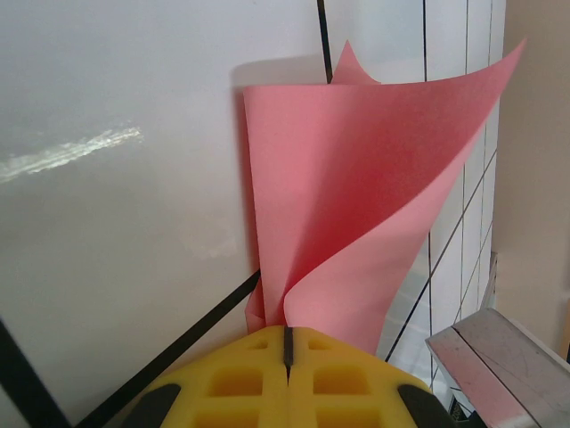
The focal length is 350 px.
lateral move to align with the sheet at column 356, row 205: 2.0 centimeters right
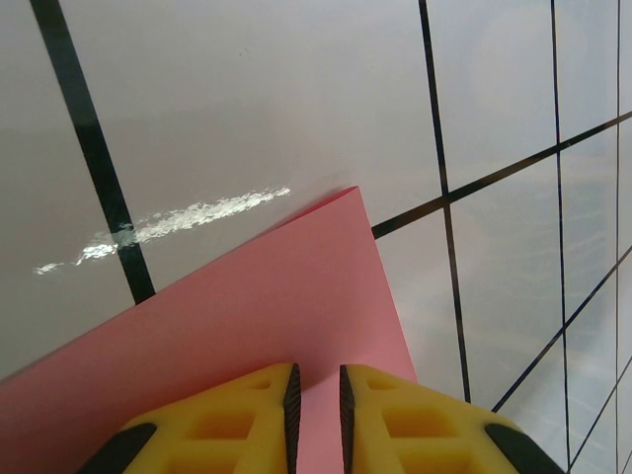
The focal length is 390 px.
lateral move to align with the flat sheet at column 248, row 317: 1.6 centimeters left
